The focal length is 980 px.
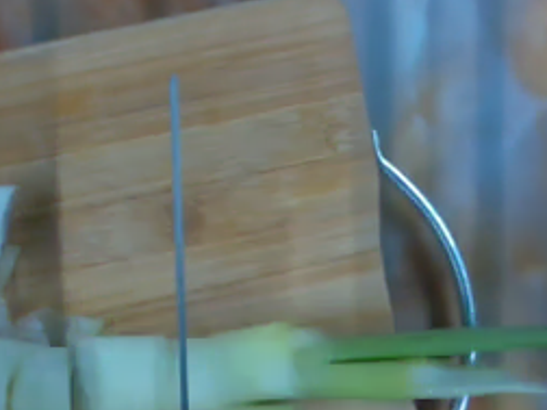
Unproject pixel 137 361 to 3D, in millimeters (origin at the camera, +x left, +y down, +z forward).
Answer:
(46, 53, 327)

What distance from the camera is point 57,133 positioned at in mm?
335

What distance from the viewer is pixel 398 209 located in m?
0.36

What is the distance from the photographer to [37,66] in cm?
33.3

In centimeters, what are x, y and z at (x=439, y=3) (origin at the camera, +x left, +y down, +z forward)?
(-5.9, -7.2, 36.1)

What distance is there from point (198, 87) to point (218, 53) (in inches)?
0.54

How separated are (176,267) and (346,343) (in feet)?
0.21

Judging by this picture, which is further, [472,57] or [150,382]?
[472,57]

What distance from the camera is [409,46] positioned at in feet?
1.18

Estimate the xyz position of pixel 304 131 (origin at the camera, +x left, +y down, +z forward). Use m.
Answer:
(-0.011, -0.026, 0.342)

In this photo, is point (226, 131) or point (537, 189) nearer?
point (226, 131)

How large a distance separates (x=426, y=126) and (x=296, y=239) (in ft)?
0.21

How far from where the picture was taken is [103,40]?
13.20 inches

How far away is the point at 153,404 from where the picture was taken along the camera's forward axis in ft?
1.07

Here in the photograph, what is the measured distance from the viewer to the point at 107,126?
0.34 metres

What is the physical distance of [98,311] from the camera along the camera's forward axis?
0.34 meters

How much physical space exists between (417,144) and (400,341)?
73mm

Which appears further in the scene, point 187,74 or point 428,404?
point 428,404

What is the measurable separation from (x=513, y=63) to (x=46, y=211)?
176mm

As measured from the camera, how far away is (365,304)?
346mm

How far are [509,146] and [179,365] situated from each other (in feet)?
0.47
